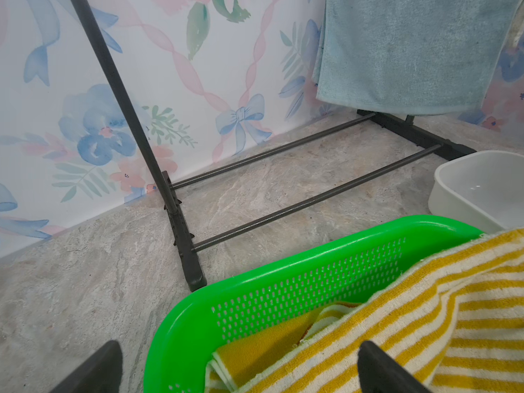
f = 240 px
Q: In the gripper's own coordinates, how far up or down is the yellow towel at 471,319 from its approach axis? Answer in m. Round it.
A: 0.10 down
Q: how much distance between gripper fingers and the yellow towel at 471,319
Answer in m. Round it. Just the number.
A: 0.27
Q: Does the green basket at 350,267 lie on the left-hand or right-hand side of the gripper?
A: right
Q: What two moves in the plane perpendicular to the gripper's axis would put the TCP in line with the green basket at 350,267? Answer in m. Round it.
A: 0.13 to the right, 0.09 down
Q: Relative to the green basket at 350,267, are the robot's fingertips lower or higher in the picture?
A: lower
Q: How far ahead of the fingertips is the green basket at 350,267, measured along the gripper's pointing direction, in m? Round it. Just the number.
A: 0.16
